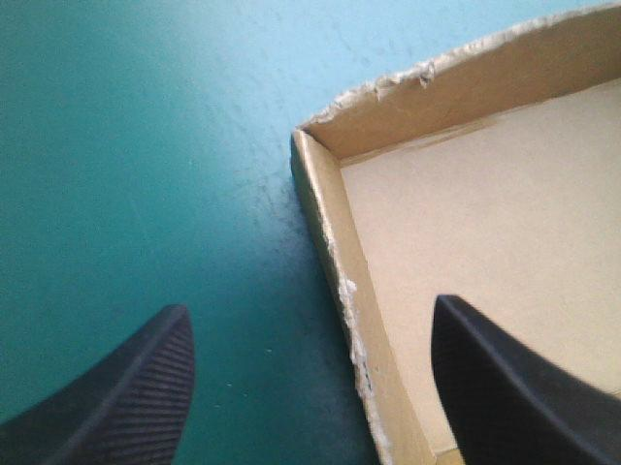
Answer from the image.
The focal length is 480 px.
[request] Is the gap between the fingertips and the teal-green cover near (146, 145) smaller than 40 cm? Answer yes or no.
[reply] Yes
